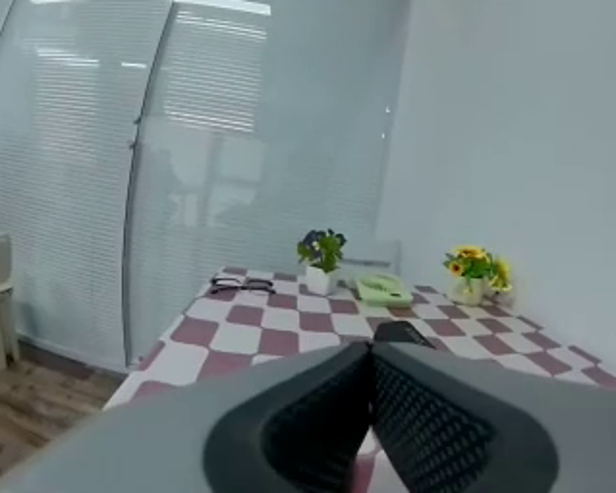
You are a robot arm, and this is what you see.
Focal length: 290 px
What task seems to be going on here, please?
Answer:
A gripper seems to be reaching toward a dark object on the table, perhaps to pick it up.
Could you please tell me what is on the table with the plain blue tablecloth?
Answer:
The tablecloth is actually checkered in white and reddish-purple.
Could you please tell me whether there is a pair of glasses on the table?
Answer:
Yes, there is.
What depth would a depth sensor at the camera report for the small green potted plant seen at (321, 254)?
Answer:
0.68 m
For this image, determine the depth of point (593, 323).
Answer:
0.43 m
